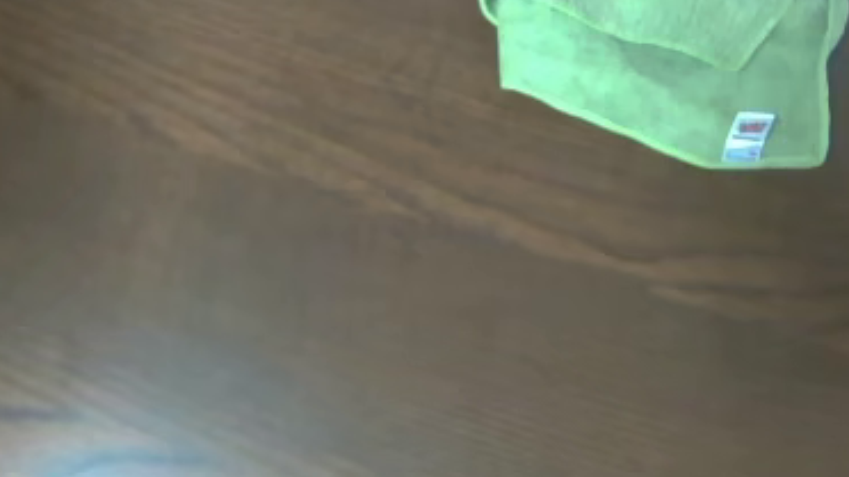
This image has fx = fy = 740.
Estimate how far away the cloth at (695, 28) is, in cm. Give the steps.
Actual size ~ 21.1 cm
Edge pixels: (498, 28), (843, 28)
Size in the image = 843 - 498 = 345 px
Distance from the camera = focal length * actual size / size in the image = 740 * 21.1 / 345 = 45.3 cm
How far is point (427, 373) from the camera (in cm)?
44.8
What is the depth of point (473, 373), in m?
0.447
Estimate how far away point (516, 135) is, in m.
0.476
